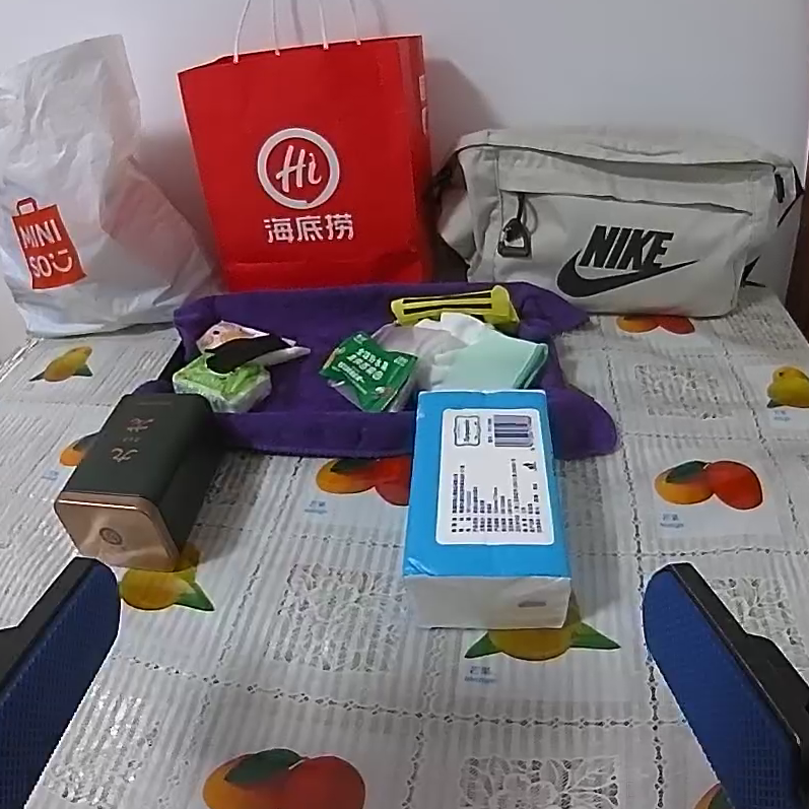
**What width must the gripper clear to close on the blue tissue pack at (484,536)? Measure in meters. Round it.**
0.09 m

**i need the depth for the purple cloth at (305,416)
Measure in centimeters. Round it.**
46 cm

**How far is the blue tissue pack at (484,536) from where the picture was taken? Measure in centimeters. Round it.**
32 cm

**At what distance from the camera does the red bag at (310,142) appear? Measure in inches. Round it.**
23 in

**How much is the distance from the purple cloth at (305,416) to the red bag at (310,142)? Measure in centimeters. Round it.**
28 cm

